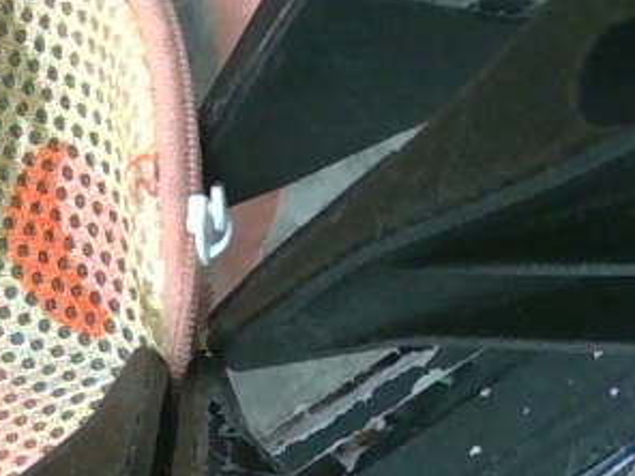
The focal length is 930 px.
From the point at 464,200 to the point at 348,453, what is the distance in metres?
0.148

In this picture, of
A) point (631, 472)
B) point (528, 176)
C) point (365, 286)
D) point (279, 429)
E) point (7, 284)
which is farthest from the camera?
point (631, 472)

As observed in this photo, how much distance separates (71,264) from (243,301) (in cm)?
3.5

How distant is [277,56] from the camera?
0.425 feet

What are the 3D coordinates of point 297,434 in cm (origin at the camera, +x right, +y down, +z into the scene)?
(-0.5, 4.8, 22.7)

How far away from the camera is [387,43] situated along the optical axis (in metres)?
0.132

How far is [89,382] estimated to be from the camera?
6.03 inches

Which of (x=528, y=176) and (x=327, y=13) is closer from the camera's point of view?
(x=528, y=176)

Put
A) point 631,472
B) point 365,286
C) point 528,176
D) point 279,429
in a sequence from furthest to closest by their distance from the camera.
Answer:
point 631,472 > point 279,429 > point 365,286 > point 528,176

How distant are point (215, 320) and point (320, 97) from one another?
1.43 inches

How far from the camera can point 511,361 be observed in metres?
0.240

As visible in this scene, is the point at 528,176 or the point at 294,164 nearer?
the point at 528,176

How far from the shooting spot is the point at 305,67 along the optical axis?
13.2cm

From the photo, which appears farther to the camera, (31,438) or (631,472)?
(631,472)

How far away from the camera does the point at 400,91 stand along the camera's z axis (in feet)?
0.462

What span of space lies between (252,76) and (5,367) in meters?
0.064

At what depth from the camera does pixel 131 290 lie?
0.149 meters

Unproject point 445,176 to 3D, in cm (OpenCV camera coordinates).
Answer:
(1.3, -0.6, 9.9)

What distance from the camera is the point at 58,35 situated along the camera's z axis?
5.64 inches

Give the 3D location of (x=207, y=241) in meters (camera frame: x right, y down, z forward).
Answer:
(-0.017, 0.000, 0.136)

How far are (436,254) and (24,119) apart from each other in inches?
2.78

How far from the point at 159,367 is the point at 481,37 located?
0.215 feet

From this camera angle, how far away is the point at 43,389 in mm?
152
